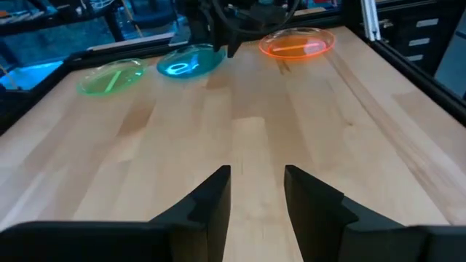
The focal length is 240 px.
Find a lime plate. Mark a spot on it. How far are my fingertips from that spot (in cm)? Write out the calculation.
Where the fingertips would meet: at (256, 174), depth ≈ 11.0 cm
Lime plate: at (110, 76), depth ≈ 55.2 cm
Forward = object depth - fingertip depth = 55.2 - 11.0 = 44.2 cm
Right of the fingertips ≈ -30.4 cm
Down from the fingertips ≈ -15.3 cm
Straight-line distance = √(forward² + right² + down²) = √(44.2² + (-30.4)² + (-15.3)²) = 55.8 cm
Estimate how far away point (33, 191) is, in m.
0.315
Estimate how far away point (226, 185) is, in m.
0.083
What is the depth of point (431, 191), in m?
0.230
